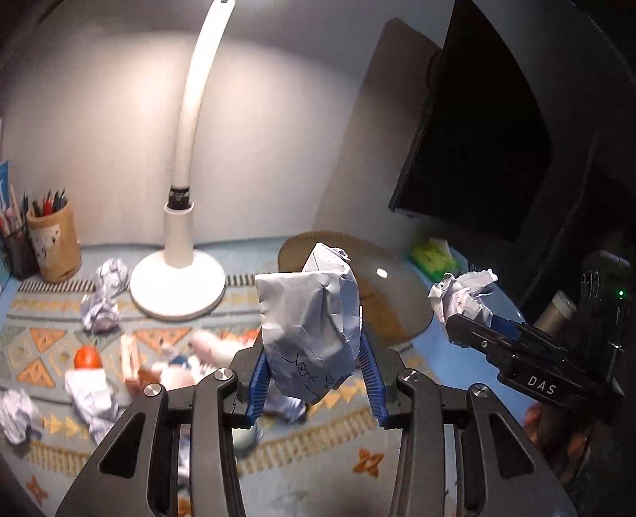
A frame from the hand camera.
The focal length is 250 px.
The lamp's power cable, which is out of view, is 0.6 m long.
<question>Nearer to camera: the white lamp located at (x=179, y=275), or the big paper ball located at (x=308, y=318)?</question>
<answer>the big paper ball</answer>
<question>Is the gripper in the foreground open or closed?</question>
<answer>Partly open, gripping crumpled paper</answer>
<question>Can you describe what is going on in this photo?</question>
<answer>A table with a patterned cloth holds crumpled paper, a pile of small items, a round bowl, pen holders and a lit white lamp. In the foreground, a black gripper is holding a piece of crumpled paper, and a second gripper on the right holds another. A dark screen stands at the back on the right.</answer>
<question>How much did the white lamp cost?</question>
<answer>The photo doesn't show what the lamp cost, so I can't tell.</answer>
<question>distance the patterned mat located at (x=350, y=414) and the white lamp located at (x=179, y=275)
(Unit: inches)</question>
<answer>approximately 12.7 inches</answer>
<question>Report the depth value at the spot at (x=404, y=344). (Unit: inches)</question>
<answer>approximately 15.2 inches</answer>
<question>i need the depth for the spot at (x=512, y=344)
(Unit: inches)</question>
<answer>approximately 4.6 inches</answer>
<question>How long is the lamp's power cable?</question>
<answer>The lamp's power cable is 0.6 m long.</answer>
